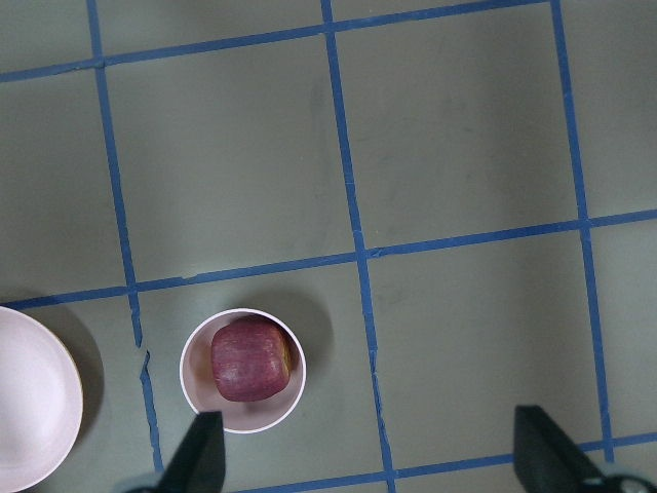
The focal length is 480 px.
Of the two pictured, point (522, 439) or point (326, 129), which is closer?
point (522, 439)

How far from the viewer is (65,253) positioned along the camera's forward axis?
50.1cm

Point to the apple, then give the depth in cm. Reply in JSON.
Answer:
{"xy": [247, 357], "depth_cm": 43.8}

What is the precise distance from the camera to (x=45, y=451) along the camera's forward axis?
1.640ft

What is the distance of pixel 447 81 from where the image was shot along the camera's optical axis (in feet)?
1.621

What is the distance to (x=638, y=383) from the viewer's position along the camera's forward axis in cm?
50.7

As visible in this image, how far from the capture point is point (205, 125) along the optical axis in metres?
0.496

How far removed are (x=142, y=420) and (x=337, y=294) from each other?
249 millimetres

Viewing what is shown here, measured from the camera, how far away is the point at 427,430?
510mm

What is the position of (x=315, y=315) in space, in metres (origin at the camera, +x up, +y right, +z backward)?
(-0.072, -0.015, -0.506)

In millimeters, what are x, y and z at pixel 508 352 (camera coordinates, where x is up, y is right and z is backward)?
(-111, 190, -506)

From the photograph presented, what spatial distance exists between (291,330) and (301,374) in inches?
2.12

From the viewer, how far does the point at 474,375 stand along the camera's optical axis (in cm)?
50.7

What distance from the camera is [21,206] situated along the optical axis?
499mm

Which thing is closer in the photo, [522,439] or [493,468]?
[522,439]

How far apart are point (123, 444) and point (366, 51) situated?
48.9cm

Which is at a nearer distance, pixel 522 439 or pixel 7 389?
pixel 522 439

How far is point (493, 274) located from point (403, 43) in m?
0.258
